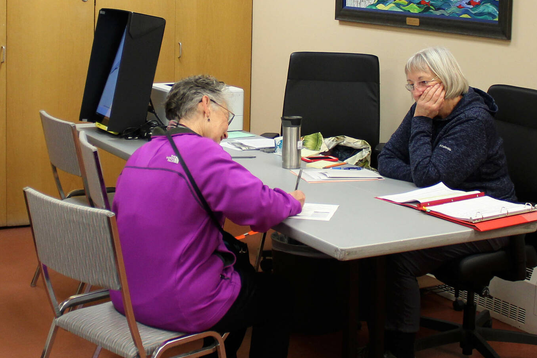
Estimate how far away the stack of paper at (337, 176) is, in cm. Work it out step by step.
Edge pixels: (301, 176), (381, 176)
Real size ≈ 31.5 cm
Size in pixels = 381 − 301 = 80 px
Focal length ≈ 780 px
Distance = focal length × real size / size in pixels = 780 × 31.5 / 80 = 307.1 cm
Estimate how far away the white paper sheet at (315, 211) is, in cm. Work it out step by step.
Edge pixels: (292, 216), (338, 205)
Real size ≈ 14.7 cm
Size in pixels = √((338 − 292)² + (216 − 205)²) = 47 px
Distance = focal length × real size / size in pixels = 780 × 14.7 / 47 = 244.0 cm
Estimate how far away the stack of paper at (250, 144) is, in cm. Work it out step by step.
Edge pixels: (220, 145), (274, 140)
Real size ≈ 25.7 cm
Size in pixels = √((274 − 220)² + (145 − 140)²) = 54 px
Distance = focal length × real size / size in pixels = 780 × 25.7 / 54 = 371.2 cm
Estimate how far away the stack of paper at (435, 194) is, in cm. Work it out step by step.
Edge pixels: (376, 197), (482, 193)
Real size ≈ 35.8 cm
Size in pixels = √((482 − 376)² + (197 − 193)²) = 106 px
Distance = focal length × real size / size in pixels = 780 × 35.8 / 106 = 263.4 cm
